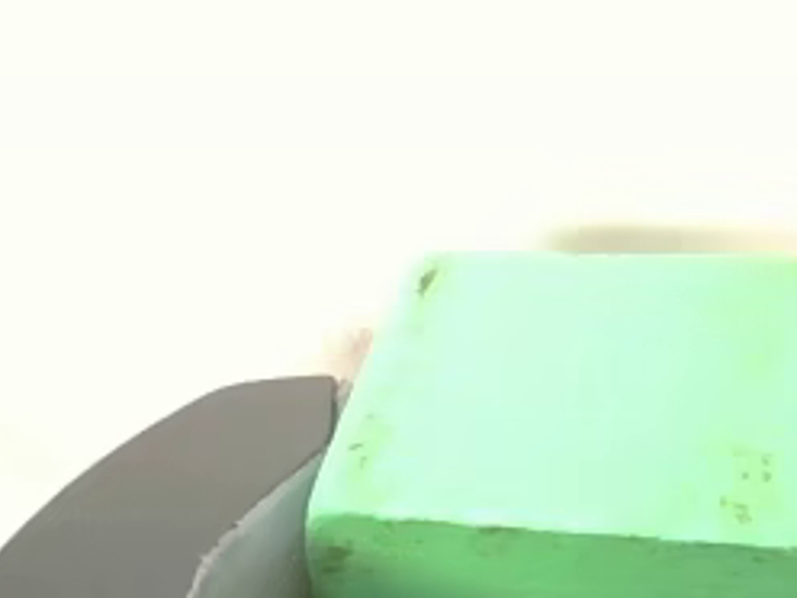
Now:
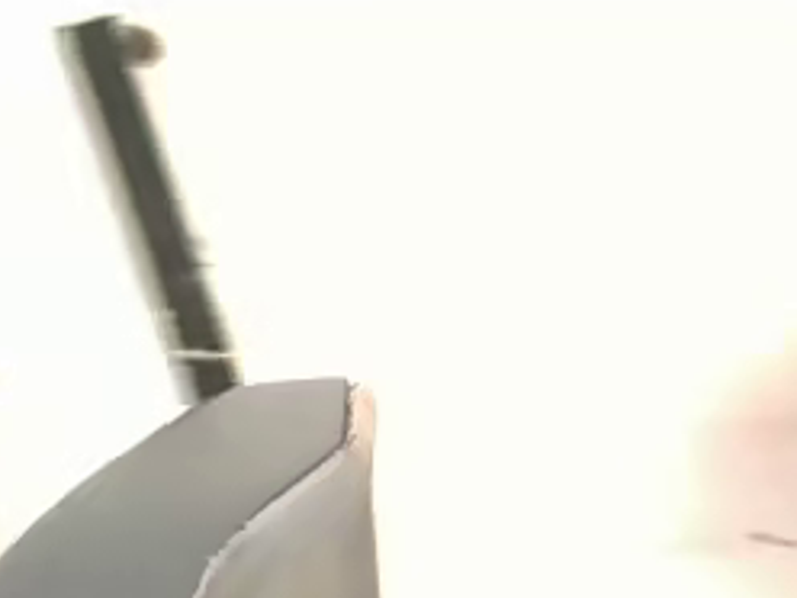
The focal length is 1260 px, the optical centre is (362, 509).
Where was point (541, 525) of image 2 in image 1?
out of view
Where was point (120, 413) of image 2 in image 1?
out of view
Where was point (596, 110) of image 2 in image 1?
out of view
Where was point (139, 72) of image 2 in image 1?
out of view
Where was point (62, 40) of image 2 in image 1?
out of view
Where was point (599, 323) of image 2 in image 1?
out of view
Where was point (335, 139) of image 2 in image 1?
out of view
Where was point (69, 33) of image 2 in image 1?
out of view
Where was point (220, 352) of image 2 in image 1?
out of view
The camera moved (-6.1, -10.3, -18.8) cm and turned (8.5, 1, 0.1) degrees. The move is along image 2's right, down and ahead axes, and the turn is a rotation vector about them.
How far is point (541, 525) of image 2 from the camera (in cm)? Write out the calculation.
Match in image 1: out of view, so can't triangulate
Depth ~ 31.2 cm
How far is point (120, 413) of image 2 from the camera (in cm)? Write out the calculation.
Match in image 1: out of view, so can't triangulate
Depth ~ 32.4 cm
